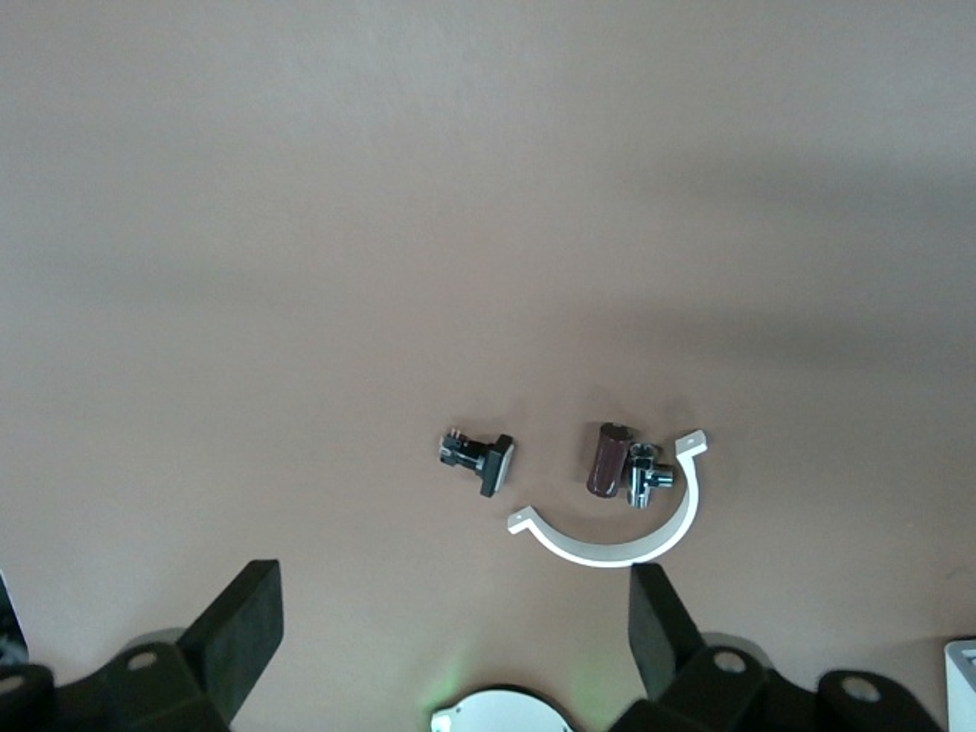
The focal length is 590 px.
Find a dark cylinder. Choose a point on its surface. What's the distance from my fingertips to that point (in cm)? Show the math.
Where the fingertips would meet: pixel (455, 596), depth ≈ 16.4 cm
Dark cylinder: pixel (615, 435), depth ≈ 50.7 cm
Ahead = object depth − fingertip depth = 50.7 − 16.4 = 34.3 cm
Right of the fingertips ≈ 11.5 cm
Down from the fingertips ≈ -0.8 cm
Straight-line distance = √(ahead² + right² + down²) = √(34.3² + 11.5² + (-0.8)²) = 36.2 cm
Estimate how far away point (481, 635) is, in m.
0.65
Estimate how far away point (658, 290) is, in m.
0.47
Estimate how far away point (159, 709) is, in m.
0.09
